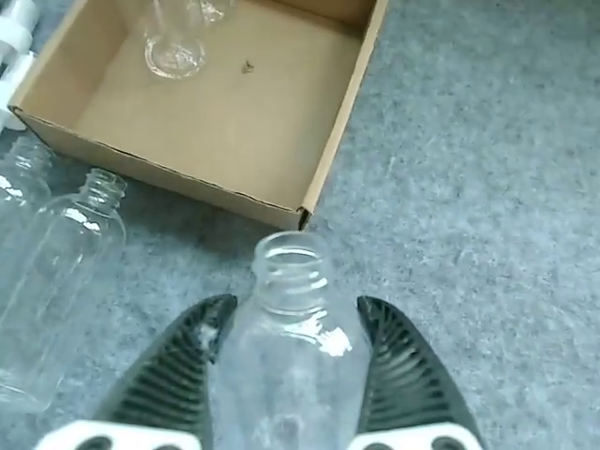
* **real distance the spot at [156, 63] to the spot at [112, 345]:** 0.163 m
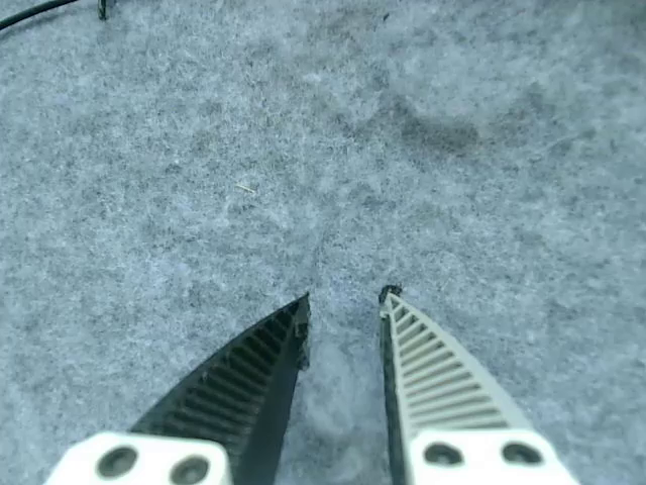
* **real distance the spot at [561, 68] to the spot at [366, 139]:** 0.054 m
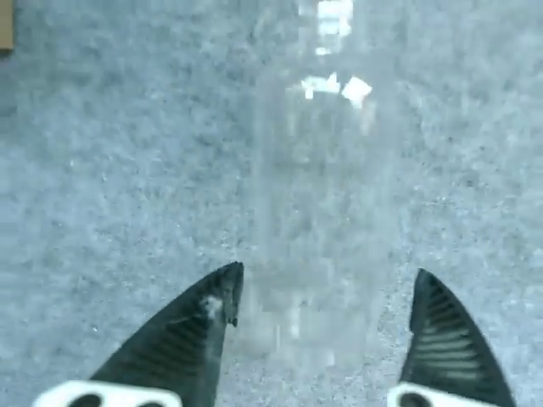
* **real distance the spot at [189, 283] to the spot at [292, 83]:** 0.096 m
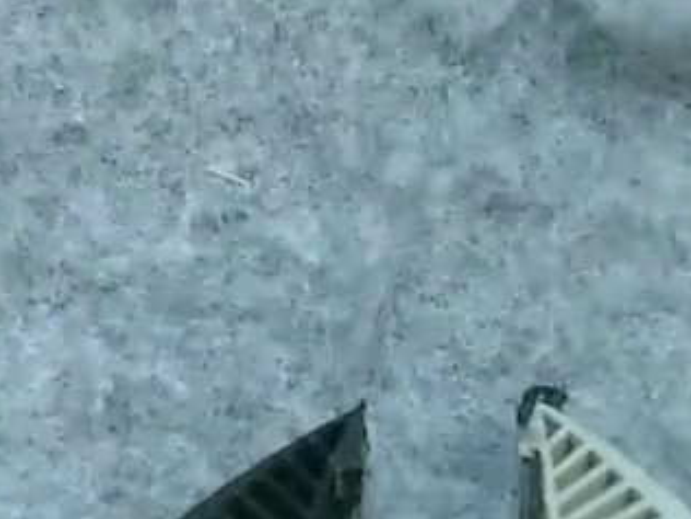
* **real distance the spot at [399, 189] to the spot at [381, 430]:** 0.033 m
